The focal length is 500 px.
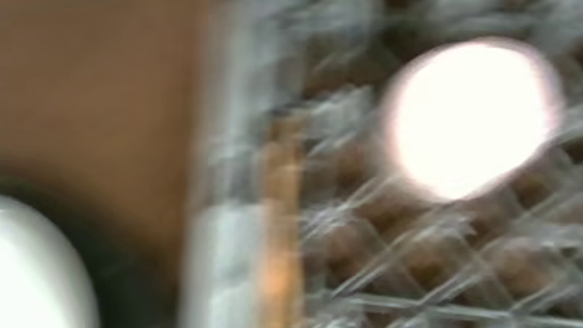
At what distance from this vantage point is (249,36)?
263mm

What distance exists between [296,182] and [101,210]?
0.145 m

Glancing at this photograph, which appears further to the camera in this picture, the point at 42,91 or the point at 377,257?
the point at 42,91

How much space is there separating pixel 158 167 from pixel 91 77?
8.5 cm

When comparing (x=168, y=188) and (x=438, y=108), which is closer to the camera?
(x=438, y=108)

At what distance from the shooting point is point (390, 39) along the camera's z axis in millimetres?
321

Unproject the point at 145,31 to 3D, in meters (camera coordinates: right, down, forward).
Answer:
(-0.104, -0.094, 0.369)

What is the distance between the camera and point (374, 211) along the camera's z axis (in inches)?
12.39

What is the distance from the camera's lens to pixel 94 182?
362 mm

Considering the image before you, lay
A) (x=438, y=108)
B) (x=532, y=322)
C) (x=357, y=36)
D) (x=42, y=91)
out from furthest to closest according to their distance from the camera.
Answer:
(x=42, y=91) → (x=357, y=36) → (x=532, y=322) → (x=438, y=108)

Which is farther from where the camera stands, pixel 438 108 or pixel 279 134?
pixel 279 134

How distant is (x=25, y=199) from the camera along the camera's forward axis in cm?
35.7

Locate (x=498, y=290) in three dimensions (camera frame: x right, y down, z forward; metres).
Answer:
(0.125, 0.076, 0.293)

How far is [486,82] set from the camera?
21.4cm

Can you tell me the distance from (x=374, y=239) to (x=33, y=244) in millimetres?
236

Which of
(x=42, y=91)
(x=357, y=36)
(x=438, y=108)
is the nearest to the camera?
(x=438, y=108)

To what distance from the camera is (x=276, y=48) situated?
0.310 meters

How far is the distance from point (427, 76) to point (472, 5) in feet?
0.397

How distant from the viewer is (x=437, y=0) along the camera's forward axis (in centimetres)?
31.4

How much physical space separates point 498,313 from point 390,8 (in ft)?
0.652

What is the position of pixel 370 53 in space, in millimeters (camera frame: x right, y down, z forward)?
(51, -70, 322)

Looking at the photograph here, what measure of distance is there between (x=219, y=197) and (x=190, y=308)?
0.131 metres

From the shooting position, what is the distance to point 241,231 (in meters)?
0.262
